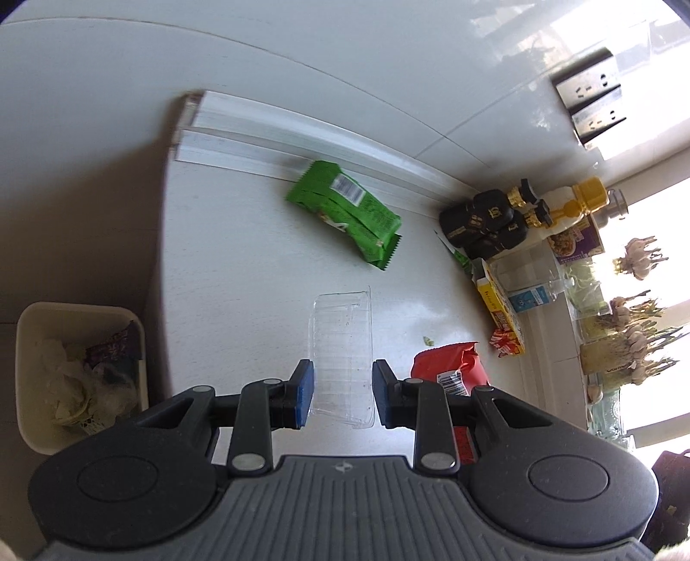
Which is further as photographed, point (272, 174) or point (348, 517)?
point (272, 174)

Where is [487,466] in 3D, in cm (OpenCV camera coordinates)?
(2.9, 3.7, 5.6)

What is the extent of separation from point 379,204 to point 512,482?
0.896 feet

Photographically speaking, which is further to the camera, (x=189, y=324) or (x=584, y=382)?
(x=584, y=382)

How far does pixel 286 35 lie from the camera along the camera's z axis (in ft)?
0.531

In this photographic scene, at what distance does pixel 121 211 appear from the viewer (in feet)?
0.907

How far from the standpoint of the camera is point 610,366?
1.326 feet

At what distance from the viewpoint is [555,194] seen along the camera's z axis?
1.265ft

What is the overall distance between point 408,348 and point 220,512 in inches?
12.31

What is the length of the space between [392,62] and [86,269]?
47.5 centimetres

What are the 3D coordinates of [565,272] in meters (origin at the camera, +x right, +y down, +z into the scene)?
(0.406, -0.036, 0.508)

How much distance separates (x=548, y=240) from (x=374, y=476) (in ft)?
1.853

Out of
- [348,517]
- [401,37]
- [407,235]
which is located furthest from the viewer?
[407,235]

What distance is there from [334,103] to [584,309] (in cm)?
55.1

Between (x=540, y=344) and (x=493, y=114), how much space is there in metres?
0.417

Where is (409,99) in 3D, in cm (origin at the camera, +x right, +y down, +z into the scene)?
(5.2, -17.6, 25.1)

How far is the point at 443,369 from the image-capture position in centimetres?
23.1

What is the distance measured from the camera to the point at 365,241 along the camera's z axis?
0.290m

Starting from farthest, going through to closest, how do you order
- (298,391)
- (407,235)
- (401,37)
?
(407,235) → (401,37) → (298,391)

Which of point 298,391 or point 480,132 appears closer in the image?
point 298,391

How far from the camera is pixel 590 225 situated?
40.4 centimetres

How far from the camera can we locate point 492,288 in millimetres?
412

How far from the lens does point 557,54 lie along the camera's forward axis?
0.602 ft
